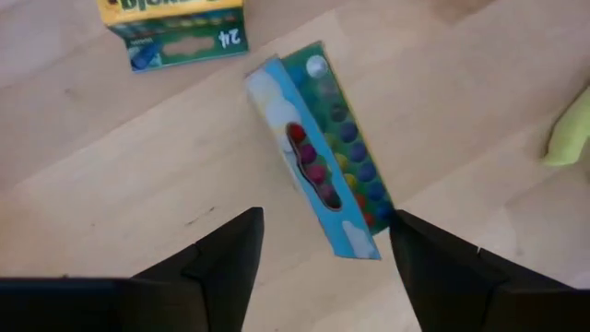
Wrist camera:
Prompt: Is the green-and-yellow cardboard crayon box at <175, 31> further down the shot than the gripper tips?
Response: no

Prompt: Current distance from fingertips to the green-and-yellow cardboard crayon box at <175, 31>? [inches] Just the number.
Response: 5.7

